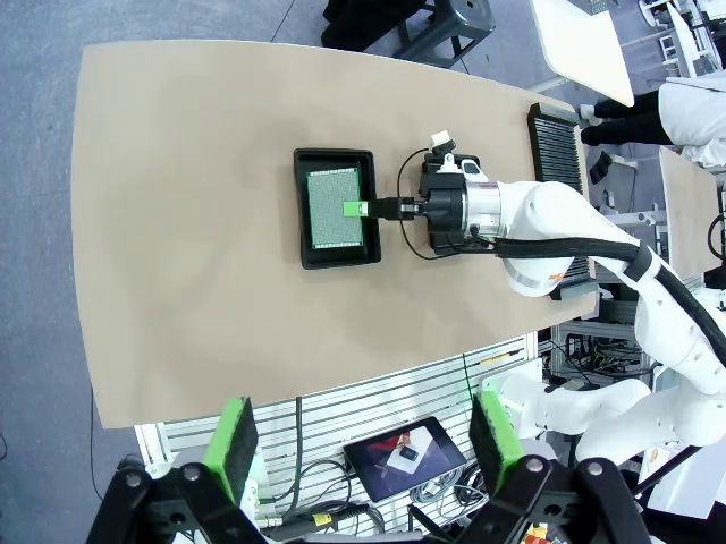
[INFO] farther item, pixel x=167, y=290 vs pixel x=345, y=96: Pixel x=345, y=96.
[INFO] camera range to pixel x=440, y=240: 772 millimeters.
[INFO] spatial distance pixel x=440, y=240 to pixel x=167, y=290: 495 millimeters.
